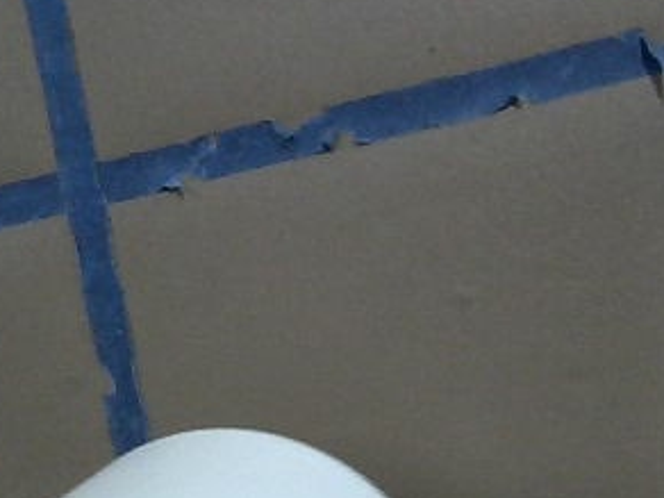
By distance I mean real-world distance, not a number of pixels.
The direct distance between the spot at (606, 176) and the spot at (474, 92) works out to 0.032 m.
The spot at (230, 339) is at a depth of 0.233 m.
Taking depth into account, the spot at (303, 192) and the spot at (194, 55) are 0.040 m apart.
